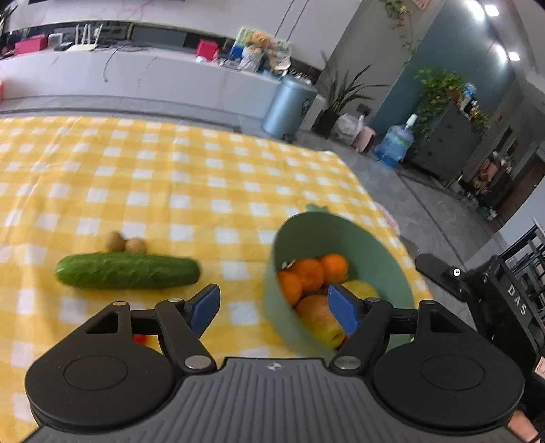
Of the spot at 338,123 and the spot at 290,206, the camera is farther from the spot at 338,123.
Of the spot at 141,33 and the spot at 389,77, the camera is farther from the spot at 389,77.
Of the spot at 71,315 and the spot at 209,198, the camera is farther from the spot at 209,198.
